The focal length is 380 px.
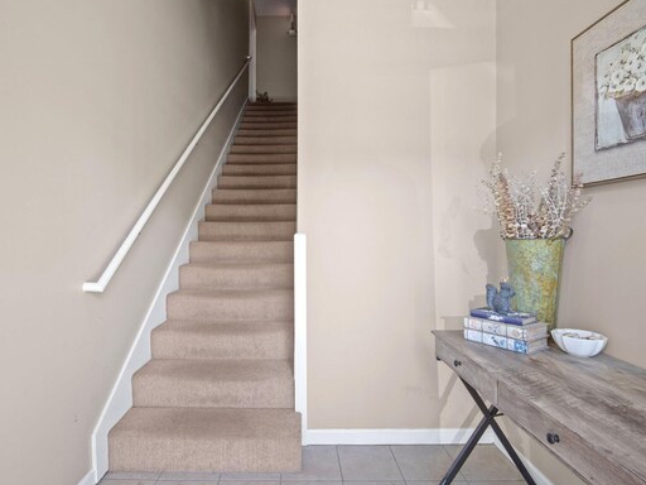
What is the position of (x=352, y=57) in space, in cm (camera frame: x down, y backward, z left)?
(-108, -221, -17)

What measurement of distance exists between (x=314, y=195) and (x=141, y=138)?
1.07 meters

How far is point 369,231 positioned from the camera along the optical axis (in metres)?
2.20

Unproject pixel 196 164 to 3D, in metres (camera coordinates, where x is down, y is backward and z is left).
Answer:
(-0.67, -3.17, 1.09)

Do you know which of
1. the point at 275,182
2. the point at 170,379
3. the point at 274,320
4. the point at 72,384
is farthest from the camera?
the point at 275,182

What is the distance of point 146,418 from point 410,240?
1701 millimetres

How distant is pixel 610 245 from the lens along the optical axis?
1.46 meters

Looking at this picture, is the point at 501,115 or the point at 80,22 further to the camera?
the point at 501,115

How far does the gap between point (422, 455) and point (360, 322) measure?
2.47ft

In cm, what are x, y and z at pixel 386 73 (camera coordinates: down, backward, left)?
(-98, -221, -36)

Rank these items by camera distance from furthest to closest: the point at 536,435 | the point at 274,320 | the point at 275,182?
the point at 275,182
the point at 274,320
the point at 536,435

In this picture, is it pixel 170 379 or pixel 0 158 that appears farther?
pixel 170 379

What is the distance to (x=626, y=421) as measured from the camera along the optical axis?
956mm

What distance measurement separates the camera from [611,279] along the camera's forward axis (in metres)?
1.45

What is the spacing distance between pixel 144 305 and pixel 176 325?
0.27 metres

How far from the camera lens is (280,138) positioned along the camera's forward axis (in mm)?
4648

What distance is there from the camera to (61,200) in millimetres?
1450

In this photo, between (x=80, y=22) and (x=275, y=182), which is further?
(x=275, y=182)

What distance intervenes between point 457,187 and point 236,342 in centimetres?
159

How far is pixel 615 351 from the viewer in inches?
56.7

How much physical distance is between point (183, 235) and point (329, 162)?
4.45 feet

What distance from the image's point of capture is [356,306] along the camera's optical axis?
7.23 feet

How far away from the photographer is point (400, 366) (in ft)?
7.25
